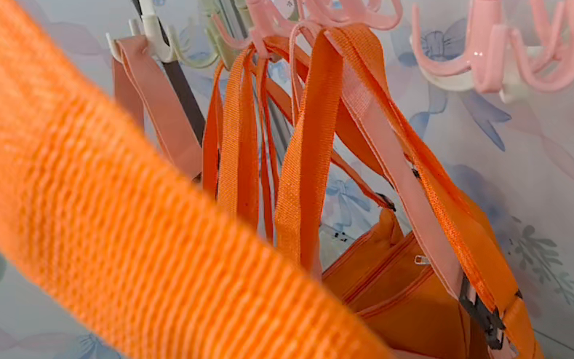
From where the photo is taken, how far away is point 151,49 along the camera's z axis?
0.495 m

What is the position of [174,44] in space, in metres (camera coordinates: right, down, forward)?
(-0.107, -0.128, 0.503)

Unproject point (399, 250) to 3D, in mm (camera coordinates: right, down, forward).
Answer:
(129, 73, 551)

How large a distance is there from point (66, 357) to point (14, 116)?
83.9cm

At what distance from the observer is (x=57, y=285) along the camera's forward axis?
0.094 metres

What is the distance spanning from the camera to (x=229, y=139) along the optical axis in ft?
1.285

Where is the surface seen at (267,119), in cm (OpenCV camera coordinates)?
(-1.3, -4.6, 39.9)

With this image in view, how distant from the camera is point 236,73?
37.7cm

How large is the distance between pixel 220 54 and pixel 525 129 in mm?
330

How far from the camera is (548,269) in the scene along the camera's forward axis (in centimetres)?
57.2

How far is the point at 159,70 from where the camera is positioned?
0.493 metres

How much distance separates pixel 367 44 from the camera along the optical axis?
0.991 ft

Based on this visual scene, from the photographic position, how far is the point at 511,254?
61.3cm

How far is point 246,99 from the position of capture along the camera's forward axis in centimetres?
38.0
